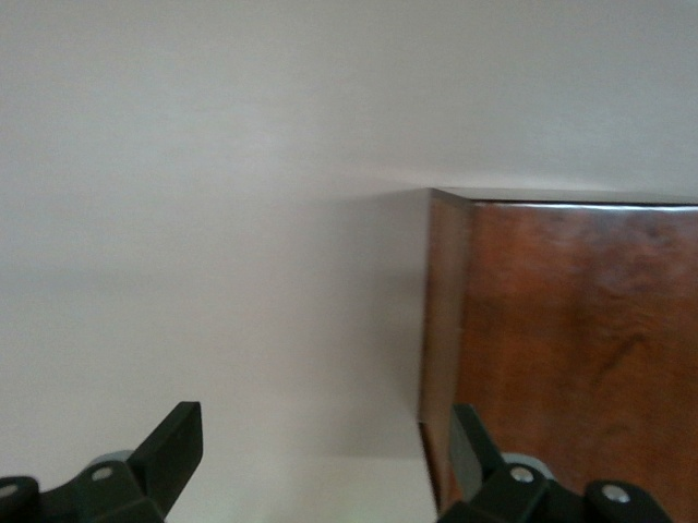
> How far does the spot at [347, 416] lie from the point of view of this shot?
24.8 inches
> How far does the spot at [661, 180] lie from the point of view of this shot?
21.2 inches
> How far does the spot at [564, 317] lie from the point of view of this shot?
14.3 inches
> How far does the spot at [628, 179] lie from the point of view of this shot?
21.2 inches
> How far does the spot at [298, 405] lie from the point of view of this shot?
24.7 inches
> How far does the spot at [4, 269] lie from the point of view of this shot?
23.3 inches
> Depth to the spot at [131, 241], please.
22.8 inches
